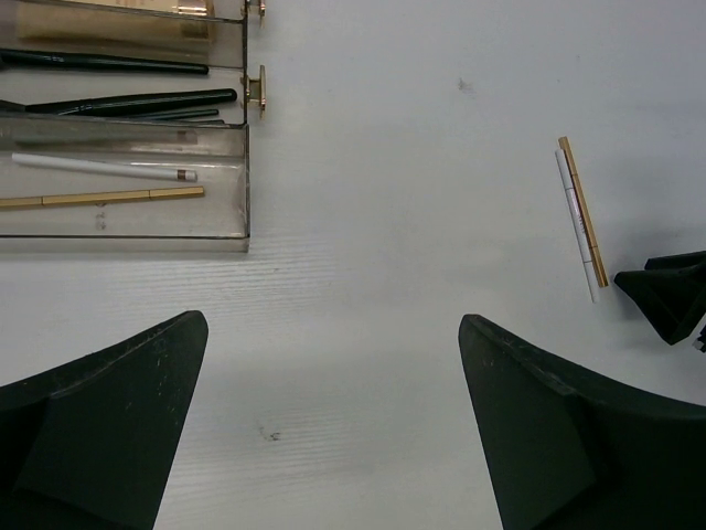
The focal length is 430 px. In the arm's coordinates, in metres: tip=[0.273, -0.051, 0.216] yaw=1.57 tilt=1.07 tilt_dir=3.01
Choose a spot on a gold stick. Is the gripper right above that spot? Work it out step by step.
Gold stick: at (100, 199)
Where the gripper would land: (281, 334)
Gap right in the picture: about -0.139 m
Gap up in the picture: about 0.099 m
Picture right, in the arm's axes = (cos(yaw), sin(yaw)) = (cos(1.57), sin(1.57)) = (0.001, 1.000)
Picture up, in the arm's axes = (-sin(yaw), cos(yaw)) = (-1.000, 0.001)
Move = gap right * picture right + gap up * picture up = -0.139 * (0.001, 1.000) + 0.099 * (-1.000, 0.001) = (-0.099, -0.139) m
Goal = tip + move = (0.273, -0.051) + (-0.099, -0.139) = (0.174, -0.190) m
Distance to move = sqrt((-0.099)^2 + (-0.139)^2) = 0.171 m
Lined up (within 0.02 m)? 0.171 >= 0.02, so no
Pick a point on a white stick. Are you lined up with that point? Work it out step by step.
White stick: at (105, 168)
Where the gripper would land: (281, 334)
Gap right in the picture: about -0.138 m
Gap up in the picture: about 0.123 m
Picture right, in the arm's axes = (cos(yaw), sin(yaw)) = (cos(1.57), sin(1.57)) = (0.001, 1.000)
Picture up, in the arm's axes = (-sin(yaw), cos(yaw)) = (-1.000, 0.001)
Move = gap right * picture right + gap up * picture up = -0.138 * (0.001, 1.000) + 0.123 * (-1.000, 0.001) = (-0.123, -0.138) m
Goal = tip + move = (0.273, -0.051) + (-0.123, -0.138) = (0.150, -0.189) m
Distance to move = sqrt((-0.123)^2 + (-0.138)^2) = 0.185 m
Lined up (within 0.02 m)? 0.185 >= 0.02, so no
